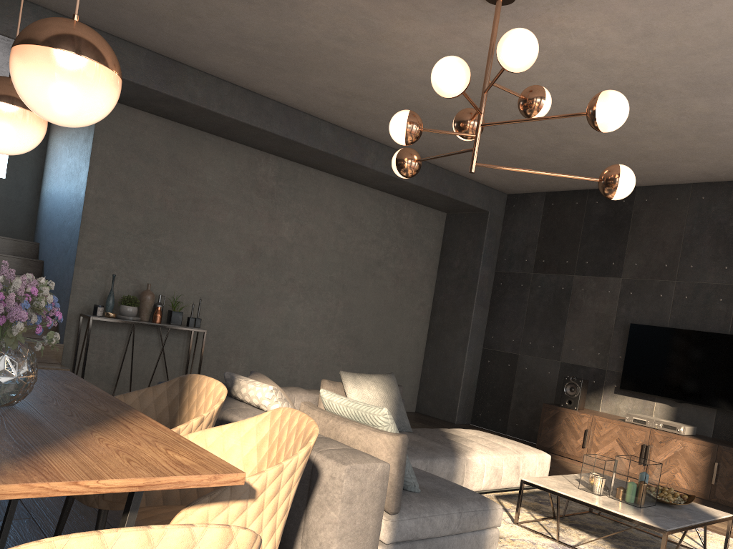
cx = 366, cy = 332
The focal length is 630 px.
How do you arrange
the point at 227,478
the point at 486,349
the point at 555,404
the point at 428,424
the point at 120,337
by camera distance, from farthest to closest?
the point at 486,349 → the point at 428,424 → the point at 555,404 → the point at 120,337 → the point at 227,478

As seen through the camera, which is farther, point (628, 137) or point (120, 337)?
point (120, 337)

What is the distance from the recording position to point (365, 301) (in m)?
7.88

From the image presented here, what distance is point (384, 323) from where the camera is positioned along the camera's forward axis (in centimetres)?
813

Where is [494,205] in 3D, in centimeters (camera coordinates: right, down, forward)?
(164, -163, 810)

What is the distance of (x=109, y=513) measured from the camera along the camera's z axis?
10.4 ft

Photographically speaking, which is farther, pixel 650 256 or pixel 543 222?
pixel 543 222

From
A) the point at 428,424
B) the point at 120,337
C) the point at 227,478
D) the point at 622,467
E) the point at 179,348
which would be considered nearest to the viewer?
the point at 227,478

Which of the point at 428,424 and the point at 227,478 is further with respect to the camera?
the point at 428,424

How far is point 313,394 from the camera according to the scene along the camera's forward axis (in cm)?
453

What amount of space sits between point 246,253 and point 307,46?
2620 millimetres

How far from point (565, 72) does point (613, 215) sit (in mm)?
3110

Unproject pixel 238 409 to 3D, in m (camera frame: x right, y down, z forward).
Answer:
(-0.68, 0.41, 3.36)

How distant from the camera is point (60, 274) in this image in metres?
5.97

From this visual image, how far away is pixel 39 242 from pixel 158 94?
2.49m

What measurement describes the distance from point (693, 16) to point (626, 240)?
376 centimetres

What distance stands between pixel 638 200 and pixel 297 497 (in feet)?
18.7

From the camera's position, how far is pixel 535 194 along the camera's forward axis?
7907 mm

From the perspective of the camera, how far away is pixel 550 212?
25.3 feet

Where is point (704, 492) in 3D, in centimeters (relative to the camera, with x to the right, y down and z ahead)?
(299, 142, 559)

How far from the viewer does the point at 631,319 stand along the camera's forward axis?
680cm

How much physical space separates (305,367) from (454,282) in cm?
238

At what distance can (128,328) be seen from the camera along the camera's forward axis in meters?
6.03
